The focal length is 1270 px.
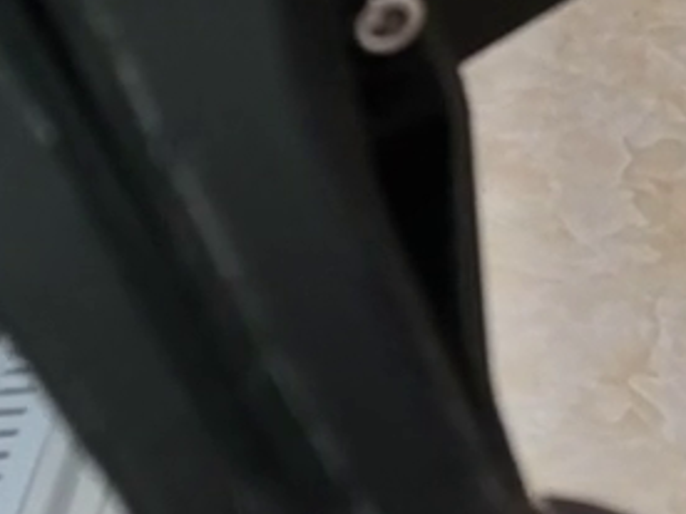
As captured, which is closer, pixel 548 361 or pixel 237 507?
pixel 237 507

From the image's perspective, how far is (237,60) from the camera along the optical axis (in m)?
0.07

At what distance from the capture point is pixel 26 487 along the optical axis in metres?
0.44

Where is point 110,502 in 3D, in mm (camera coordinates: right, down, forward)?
(-80, 84, 426)

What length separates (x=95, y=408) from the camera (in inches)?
2.49

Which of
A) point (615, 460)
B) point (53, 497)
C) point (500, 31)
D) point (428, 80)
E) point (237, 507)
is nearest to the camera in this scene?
point (237, 507)

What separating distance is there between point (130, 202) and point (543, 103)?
1.664ft

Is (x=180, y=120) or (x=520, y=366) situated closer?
(x=180, y=120)

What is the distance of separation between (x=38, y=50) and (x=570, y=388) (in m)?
0.37

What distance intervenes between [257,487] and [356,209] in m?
0.01

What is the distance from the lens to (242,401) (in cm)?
6.2

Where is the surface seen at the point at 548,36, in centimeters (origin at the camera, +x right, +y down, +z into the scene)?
(9.8, -10.7, 60.3)

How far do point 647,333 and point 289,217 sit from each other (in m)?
0.39

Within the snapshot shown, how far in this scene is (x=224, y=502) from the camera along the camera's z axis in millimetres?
61

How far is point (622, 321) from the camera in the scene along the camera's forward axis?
44.3 centimetres

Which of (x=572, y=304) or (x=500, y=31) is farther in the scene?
(x=572, y=304)

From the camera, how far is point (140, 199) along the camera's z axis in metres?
0.07

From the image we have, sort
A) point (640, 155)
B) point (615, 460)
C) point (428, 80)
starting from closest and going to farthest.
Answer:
point (428, 80) < point (615, 460) < point (640, 155)

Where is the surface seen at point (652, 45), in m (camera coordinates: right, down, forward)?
(0.144, -0.099, 0.579)

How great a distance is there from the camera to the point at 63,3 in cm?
6.8

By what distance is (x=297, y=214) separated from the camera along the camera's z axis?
0.207ft

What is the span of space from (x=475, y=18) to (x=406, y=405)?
0.07 meters

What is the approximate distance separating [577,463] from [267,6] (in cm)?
35.0
